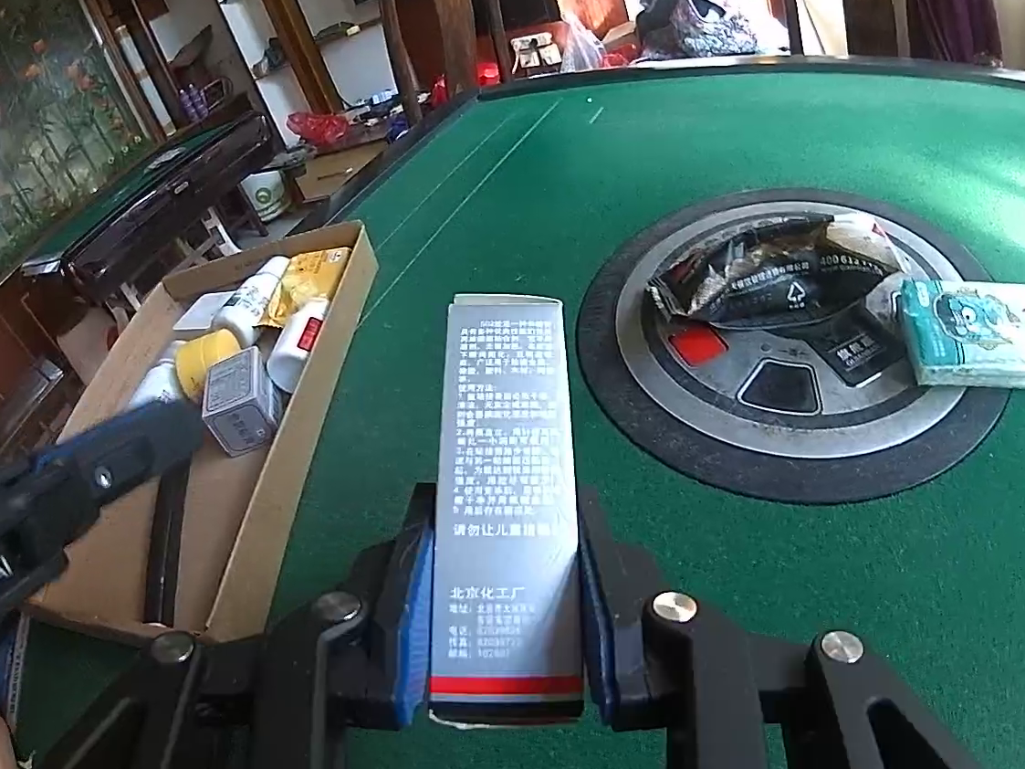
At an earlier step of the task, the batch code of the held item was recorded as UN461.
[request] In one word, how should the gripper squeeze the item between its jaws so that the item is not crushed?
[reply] Gently
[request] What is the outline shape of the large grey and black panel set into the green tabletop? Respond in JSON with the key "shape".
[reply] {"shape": "circular"}
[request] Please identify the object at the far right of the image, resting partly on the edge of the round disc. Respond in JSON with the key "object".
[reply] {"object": "teal and white soft pack with a cartoon face, resembling a tissue pack"}
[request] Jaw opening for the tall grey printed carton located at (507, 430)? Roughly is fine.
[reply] 0.03 m.
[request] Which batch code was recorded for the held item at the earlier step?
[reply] The recorded batch code was UN461.
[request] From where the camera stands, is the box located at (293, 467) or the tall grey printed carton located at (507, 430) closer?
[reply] The tall grey printed carton.
